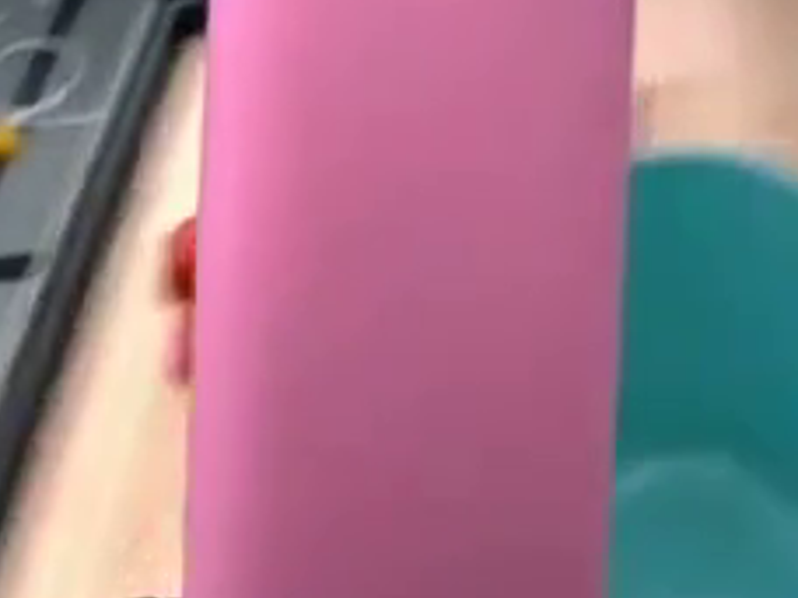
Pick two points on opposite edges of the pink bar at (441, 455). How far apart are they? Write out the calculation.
Actual size ≈ 2.8 cm
Opposite edges: (193, 444), (609, 463)
Size in pixels = √((609 - 193)² + (463 - 444)²) = 416 px
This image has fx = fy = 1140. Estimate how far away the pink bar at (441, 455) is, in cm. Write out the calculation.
Depth = focal length × actual size / size in pixels = 1140 × 2.8 / 416 = 7.7 cm
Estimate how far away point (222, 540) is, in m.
0.076
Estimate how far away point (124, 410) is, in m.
0.499
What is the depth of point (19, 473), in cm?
49.5
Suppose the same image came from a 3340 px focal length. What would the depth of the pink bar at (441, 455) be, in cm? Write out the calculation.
Depth = focal length × actual size / size in pixels = 3340 × 2.8 / 416 = 22.5 cm
